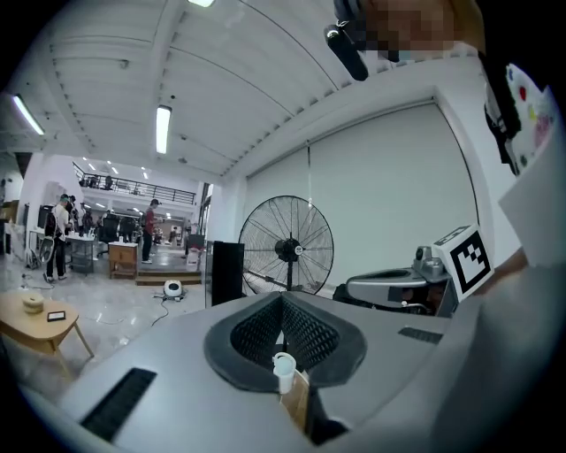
the point at (x=190, y=264) vs the point at (x=372, y=228) closest: The point at (x=372, y=228).
distance camera to the point at (x=199, y=172): 3.2 m.
the point at (x=307, y=109) range from camera: 1.5 m.
farther object (the point at (x=309, y=125) | the point at (x=200, y=155)): The point at (x=200, y=155).
the point at (x=241, y=211) observed depth: 2.9 m.
